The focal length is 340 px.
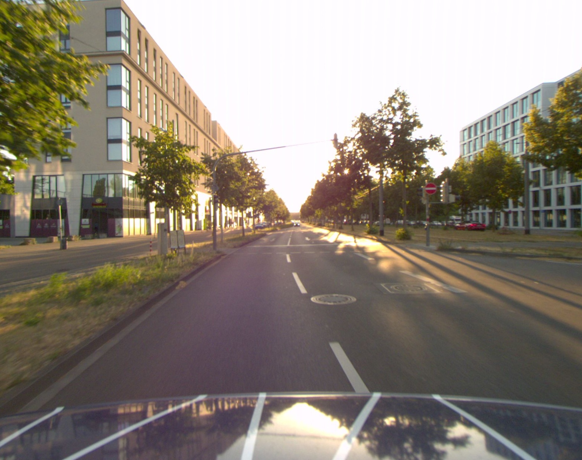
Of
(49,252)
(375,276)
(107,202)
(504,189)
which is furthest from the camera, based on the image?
(107,202)

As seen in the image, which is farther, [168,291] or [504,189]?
[504,189]

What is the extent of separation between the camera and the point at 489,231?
33751mm

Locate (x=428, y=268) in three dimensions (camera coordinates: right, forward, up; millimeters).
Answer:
(4319, 11267, -1223)

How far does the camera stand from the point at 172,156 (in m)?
11.5

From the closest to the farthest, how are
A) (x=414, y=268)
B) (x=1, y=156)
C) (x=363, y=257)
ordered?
(x=1, y=156)
(x=414, y=268)
(x=363, y=257)

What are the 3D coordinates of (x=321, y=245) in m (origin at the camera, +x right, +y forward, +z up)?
(1.75, 21.36, -0.99)

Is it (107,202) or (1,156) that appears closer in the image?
(1,156)

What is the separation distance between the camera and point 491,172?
31105mm

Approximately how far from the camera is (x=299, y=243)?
79.8ft

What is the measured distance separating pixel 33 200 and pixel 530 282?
4283 centimetres

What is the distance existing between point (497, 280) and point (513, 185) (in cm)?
2478

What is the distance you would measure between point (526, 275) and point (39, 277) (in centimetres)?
1530

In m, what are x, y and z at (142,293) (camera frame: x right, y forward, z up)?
(-3.27, 7.13, -1.38)

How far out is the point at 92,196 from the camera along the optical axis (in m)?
34.4

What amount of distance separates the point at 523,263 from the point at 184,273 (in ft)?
35.9

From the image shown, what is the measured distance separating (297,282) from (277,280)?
703 mm

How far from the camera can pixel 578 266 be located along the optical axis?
36.0 feet

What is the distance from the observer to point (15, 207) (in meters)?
34.3

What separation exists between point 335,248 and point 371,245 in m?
2.35

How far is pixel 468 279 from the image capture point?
9.20m

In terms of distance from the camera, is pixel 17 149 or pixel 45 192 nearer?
pixel 17 149

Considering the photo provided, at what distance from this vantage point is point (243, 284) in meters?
9.13
